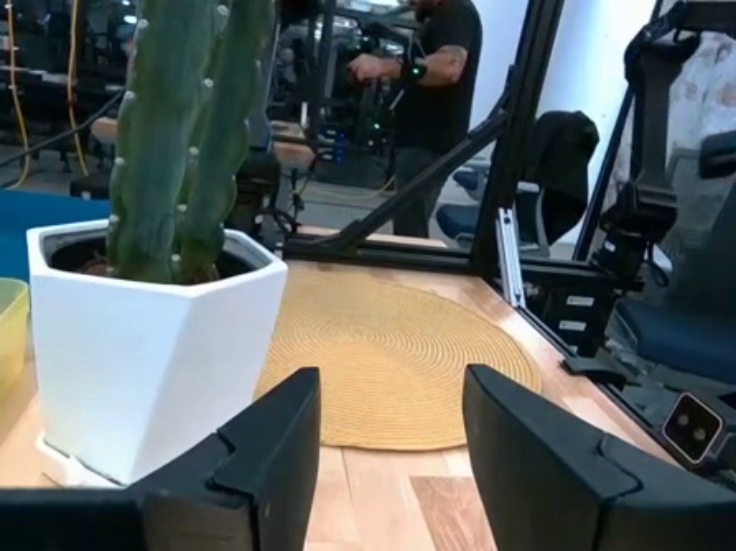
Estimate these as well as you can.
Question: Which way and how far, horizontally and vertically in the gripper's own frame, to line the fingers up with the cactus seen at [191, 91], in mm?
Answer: Left 85 millimetres and up 62 millimetres

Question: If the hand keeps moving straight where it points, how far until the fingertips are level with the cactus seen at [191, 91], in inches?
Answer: ~6.8 inches

